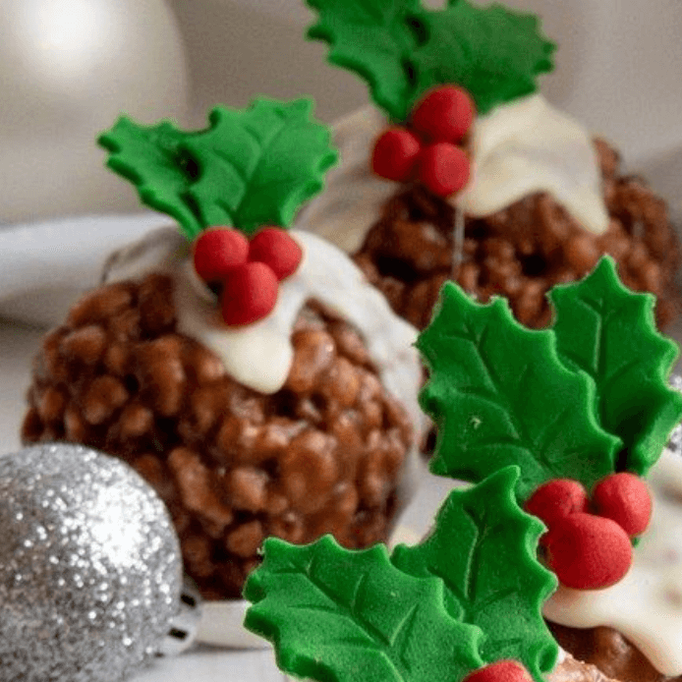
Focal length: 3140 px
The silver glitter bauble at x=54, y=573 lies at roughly 39.2 cm from the camera.
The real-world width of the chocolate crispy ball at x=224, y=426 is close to 5.1 cm.
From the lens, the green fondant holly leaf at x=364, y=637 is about 31.6 cm away.
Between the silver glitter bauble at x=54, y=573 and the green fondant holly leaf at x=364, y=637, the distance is 8.7 cm.
